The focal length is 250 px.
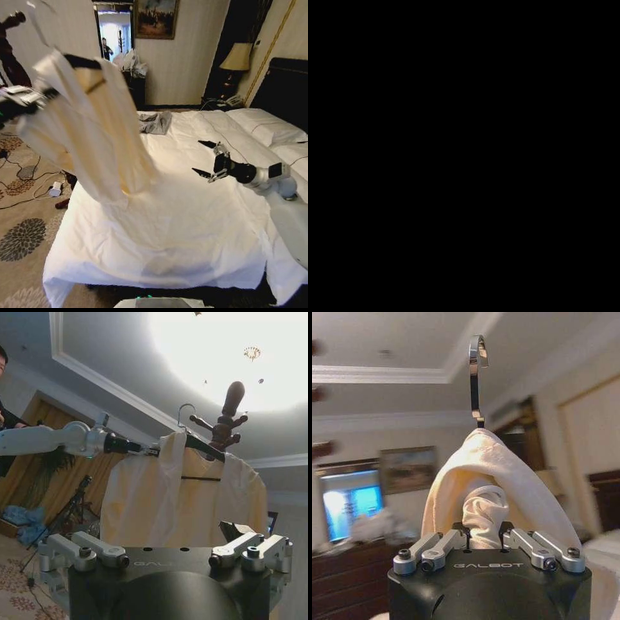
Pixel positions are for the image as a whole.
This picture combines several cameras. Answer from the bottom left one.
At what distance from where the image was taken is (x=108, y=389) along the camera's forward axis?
12.117 ft

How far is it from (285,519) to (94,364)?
4.00 metres

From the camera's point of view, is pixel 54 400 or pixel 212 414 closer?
pixel 212 414

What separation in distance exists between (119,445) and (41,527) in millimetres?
3584

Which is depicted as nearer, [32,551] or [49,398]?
[32,551]

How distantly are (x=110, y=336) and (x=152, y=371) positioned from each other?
23.70 inches

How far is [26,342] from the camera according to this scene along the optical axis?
3.39 metres

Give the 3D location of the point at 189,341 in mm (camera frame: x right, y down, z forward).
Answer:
(318, -1136, 2284)

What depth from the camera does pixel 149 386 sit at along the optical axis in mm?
3338

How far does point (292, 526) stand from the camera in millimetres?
4205

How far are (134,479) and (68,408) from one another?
4.22m

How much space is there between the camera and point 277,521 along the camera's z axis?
450.7cm

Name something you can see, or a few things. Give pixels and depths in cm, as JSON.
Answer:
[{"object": "coat stand", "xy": [224, 421], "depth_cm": 115.9}]

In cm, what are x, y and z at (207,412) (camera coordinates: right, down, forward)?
(70.2, -71.2, 331.0)

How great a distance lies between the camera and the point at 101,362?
3279mm

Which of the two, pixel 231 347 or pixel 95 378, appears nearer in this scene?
pixel 231 347

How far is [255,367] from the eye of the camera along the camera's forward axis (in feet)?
7.33

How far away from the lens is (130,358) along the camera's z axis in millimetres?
2935
